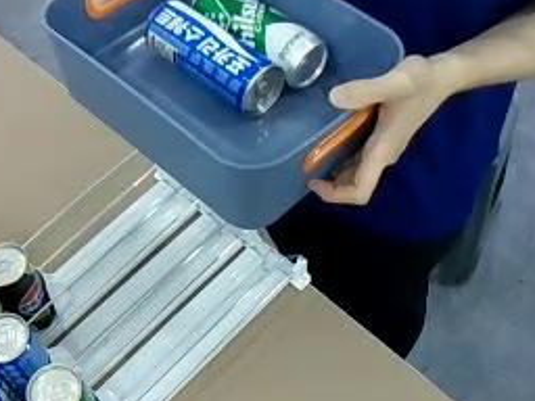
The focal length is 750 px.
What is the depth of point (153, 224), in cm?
88.9
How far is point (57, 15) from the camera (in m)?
0.643
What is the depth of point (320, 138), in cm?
57.6
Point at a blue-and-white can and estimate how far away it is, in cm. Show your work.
Position in the image: (187, 38)
Edges: (198, 80), (229, 33)
Apparent size = √((229 - 198)² + (80 - 33)²) = 56 px
Real size ≈ 4.9 cm
Distance from the camera = focal length × real size / apparent size = 750 × 4.9 / 56 = 65.6 cm
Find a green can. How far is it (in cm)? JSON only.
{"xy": [256, 24], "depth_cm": 64.5}
